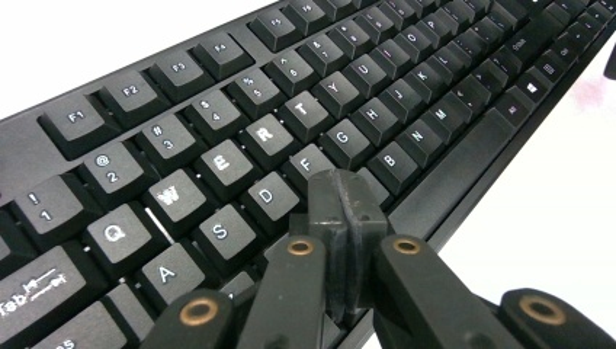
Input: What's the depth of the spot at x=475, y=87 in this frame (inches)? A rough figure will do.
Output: 6 inches
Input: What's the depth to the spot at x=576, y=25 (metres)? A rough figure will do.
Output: 0.20 metres
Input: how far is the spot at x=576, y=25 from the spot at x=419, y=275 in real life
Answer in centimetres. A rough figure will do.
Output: 24 centimetres
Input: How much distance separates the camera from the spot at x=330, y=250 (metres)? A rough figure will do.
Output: 0.08 metres
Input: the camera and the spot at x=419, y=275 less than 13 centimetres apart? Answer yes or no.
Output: yes
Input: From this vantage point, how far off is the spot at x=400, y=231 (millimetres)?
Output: 108 millimetres
